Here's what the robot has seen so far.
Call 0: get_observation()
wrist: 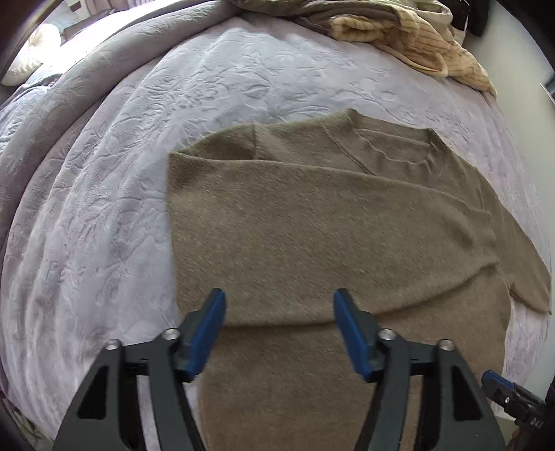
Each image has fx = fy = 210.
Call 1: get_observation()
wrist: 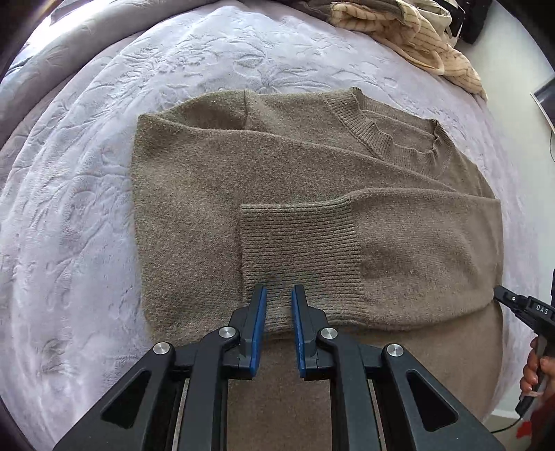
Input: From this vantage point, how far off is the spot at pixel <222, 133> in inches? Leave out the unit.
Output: 5.3
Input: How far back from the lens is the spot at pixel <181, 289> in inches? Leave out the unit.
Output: 4.1
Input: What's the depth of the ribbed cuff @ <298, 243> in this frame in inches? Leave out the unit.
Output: 4.9
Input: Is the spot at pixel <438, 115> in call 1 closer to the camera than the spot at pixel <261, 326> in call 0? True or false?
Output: False.
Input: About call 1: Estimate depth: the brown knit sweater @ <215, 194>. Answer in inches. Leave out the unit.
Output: 4.9
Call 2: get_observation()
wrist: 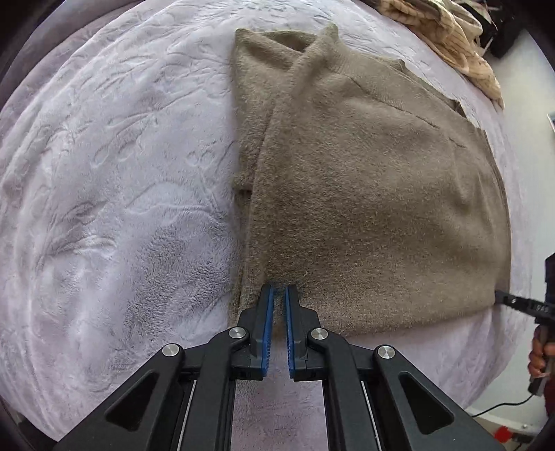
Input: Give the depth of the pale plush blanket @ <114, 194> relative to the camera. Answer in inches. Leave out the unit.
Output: 3.9
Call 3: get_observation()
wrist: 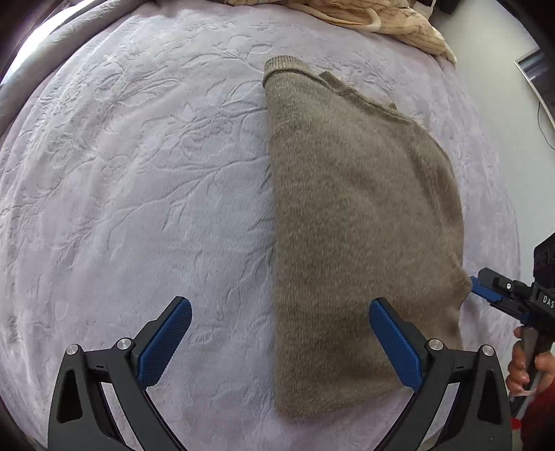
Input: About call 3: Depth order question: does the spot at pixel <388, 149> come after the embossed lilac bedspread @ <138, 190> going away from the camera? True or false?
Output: True.
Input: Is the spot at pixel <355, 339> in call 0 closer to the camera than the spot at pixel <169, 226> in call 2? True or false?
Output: True.
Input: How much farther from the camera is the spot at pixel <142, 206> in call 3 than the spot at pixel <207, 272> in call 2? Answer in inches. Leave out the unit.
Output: 1.0
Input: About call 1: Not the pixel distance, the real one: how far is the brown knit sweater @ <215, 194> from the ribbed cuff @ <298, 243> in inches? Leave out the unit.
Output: 2.3
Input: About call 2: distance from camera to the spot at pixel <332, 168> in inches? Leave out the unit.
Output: 5.1
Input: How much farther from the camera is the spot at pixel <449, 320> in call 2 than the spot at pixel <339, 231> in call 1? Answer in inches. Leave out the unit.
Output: 1.1
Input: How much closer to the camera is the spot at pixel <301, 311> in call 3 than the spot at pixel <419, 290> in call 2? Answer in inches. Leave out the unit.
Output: 1.1
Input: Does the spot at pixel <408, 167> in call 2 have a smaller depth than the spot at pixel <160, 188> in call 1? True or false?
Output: False.
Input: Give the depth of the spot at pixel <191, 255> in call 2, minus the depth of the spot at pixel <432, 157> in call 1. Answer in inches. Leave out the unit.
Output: -2.7
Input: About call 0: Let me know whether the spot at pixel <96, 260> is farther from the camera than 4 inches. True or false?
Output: True.
